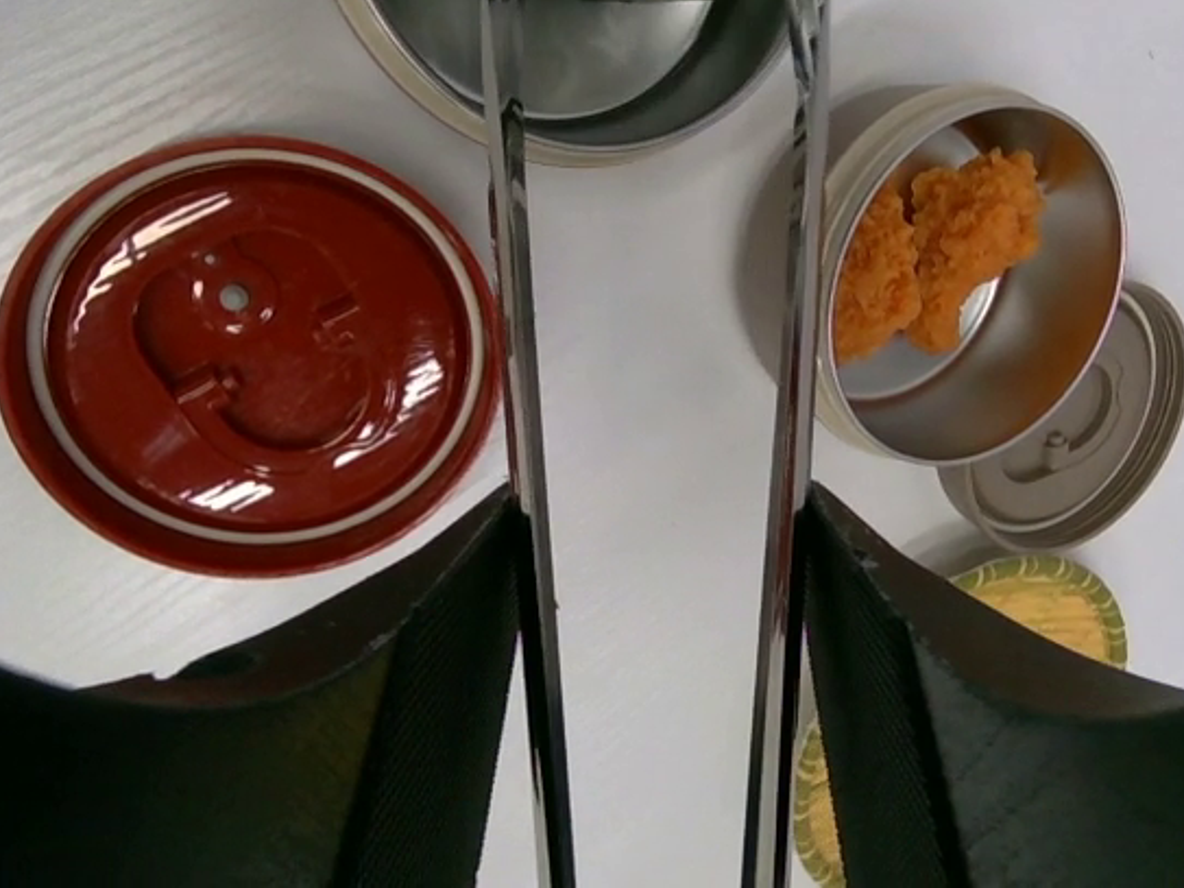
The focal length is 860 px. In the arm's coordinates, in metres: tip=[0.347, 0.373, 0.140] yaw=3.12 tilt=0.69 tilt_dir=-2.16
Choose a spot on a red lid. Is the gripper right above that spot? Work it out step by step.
Red lid: pixel (247, 354)
Where the gripper would land: (508, 337)
Gap right in the image ≈ -0.067 m
Gap up in the image ≈ 0.000 m
Image right, in the arm's axes = (cos(yaw), sin(yaw)) = (cos(3.12), sin(3.12)) = (-1.000, 0.022)
Image up, in the arm's axes = (-sin(yaw), cos(yaw)) = (-0.022, -1.000)
Move = gap right × image right + gap up × image up = -0.067 × (-1.000, 0.022) + 0.000 × (-0.022, -1.000) = (0.067, -0.001) m
New position = tip + move = (0.347, 0.373) + (0.067, -0.001) = (0.414, 0.372) m
Length of the move = √(0.067² + (-0.001)²) = 0.067 m
Lined up (within 0.02 m)? 0.067 ≥ 0.02, so no
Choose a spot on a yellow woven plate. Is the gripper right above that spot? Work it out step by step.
Yellow woven plate: pixel (1052, 605)
Where the gripper would land: (508, 337)
Gap right in the image ≈ 0.232 m
Gap up in the image ≈ -0.142 m
Image right, in the arm's axes = (cos(yaw), sin(yaw)) = (cos(3.12), sin(3.12)) = (-1.000, 0.022)
Image up, in the arm's axes = (-sin(yaw), cos(yaw)) = (-0.022, -1.000)
Move = gap right × image right + gap up × image up = 0.232 × (-1.000, 0.022) + (-0.142) × (-0.022, -1.000) = (-0.229, 0.147) m
New position = tip + move = (0.347, 0.373) + (-0.229, 0.147) = (0.118, 0.520) m
Length of the move = √((-0.229)² + 0.147²) = 0.272 m
Lined up (within 0.02 m)? 0.272 ≥ 0.02, so no
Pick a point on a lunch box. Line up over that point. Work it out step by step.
Lunch box: pixel (618, 60)
Where the gripper would land: (508, 337)
Gap right in the image ≈ 0.034 m
Gap up in the image ≈ 0.075 m
Image right, in the arm's axes = (cos(yaw), sin(yaw)) = (cos(3.12), sin(3.12)) = (-1.000, 0.022)
Image up, in the arm's axes = (-sin(yaw), cos(yaw)) = (-0.022, -1.000)
Move = gap right × image right + gap up × image up = 0.034 × (-1.000, 0.022) + 0.075 × (-0.022, -1.000) = (-0.036, -0.074) m
New position = tip + move = (0.347, 0.373) + (-0.036, -0.074) = (0.311, 0.299) m
Length of the move = √((-0.036)² + (-0.074)²) = 0.082 m
Lined up to begin with (within 0.02 m)? 0.082 ≥ 0.02, so no
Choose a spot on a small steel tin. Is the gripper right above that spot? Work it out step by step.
Small steel tin: pixel (1030, 389)
Where the gripper would land: (508, 337)
Gap right in the image ≈ 0.168 m
Gap up in the image ≈ -0.025 m
Image right, in the arm's axes = (cos(yaw), sin(yaw)) = (cos(3.12), sin(3.12)) = (-1.000, 0.022)
Image up, in the arm's axes = (-sin(yaw), cos(yaw)) = (-0.022, -1.000)
Move = gap right × image right + gap up × image up = 0.168 × (-1.000, 0.022) + (-0.025) × (-0.022, -1.000) = (-0.167, 0.029) m
New position = tip + move = (0.347, 0.373) + (-0.167, 0.029) = (0.180, 0.402) m
Length of the move = √((-0.167)² + 0.029²) = 0.169 m
Lined up (within 0.02 m)? 0.169 ≥ 0.02, so no
